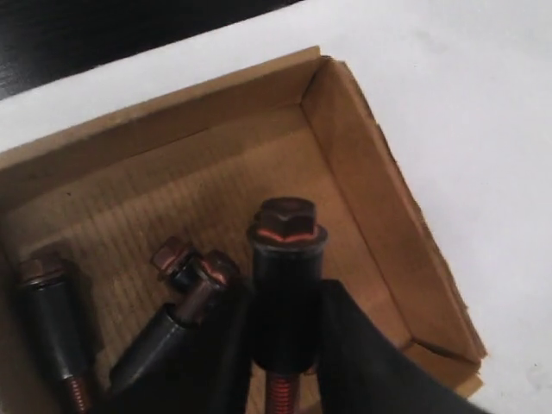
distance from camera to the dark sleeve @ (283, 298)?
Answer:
10.1 cm
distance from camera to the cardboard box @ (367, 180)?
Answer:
19.3 cm
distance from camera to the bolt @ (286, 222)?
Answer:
10.0 cm
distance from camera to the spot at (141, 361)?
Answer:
15.9 cm
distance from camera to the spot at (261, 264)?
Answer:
10.1 cm
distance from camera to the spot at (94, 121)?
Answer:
14.9 cm
